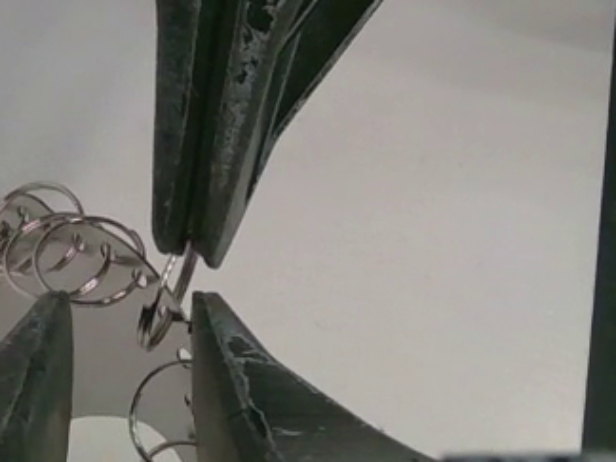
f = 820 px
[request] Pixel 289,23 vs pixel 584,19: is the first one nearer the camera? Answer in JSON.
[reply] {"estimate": true}
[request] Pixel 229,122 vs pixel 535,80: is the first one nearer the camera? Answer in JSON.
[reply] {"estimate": true}
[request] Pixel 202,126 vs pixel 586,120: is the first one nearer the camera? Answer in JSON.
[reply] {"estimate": true}
